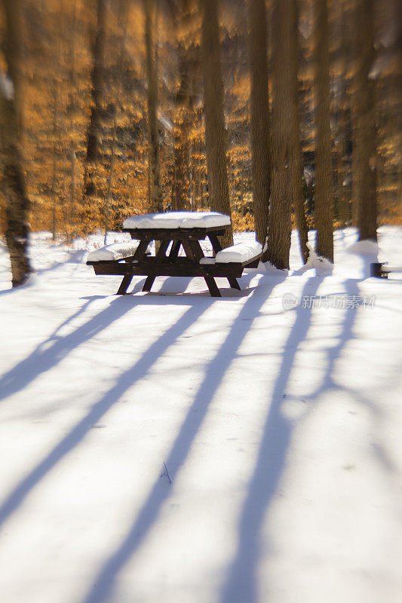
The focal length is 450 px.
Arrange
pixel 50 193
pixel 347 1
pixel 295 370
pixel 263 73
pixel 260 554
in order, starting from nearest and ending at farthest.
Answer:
1. pixel 260 554
2. pixel 295 370
3. pixel 263 73
4. pixel 347 1
5. pixel 50 193

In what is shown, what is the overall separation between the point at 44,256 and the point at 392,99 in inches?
457

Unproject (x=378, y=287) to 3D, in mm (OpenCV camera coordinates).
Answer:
(2181, -171, 5543)

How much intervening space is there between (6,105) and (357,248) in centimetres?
928

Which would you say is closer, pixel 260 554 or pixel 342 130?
pixel 260 554

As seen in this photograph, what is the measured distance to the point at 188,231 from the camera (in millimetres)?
5371

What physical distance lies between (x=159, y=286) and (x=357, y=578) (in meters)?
5.42

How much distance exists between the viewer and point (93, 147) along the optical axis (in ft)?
53.2

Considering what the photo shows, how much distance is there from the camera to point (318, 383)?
8.78 feet

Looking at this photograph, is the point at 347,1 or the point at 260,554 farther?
the point at 347,1

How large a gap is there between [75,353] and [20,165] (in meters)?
4.02

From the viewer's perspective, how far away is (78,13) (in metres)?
14.5

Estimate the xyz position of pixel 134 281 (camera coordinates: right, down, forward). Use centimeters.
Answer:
(-100, -30, 684)

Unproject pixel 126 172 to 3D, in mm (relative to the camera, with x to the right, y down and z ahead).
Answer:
(-2365, -4097, 14328)

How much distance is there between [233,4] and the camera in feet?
39.1

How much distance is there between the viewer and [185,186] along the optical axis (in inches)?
559

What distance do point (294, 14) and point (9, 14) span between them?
260 inches

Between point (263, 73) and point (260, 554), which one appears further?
point (263, 73)

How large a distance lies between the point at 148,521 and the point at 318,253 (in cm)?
914

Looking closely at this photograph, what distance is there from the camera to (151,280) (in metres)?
6.10

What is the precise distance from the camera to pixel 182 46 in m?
12.8

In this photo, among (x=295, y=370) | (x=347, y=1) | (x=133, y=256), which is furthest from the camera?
(x=347, y=1)

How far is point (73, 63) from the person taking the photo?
545 inches
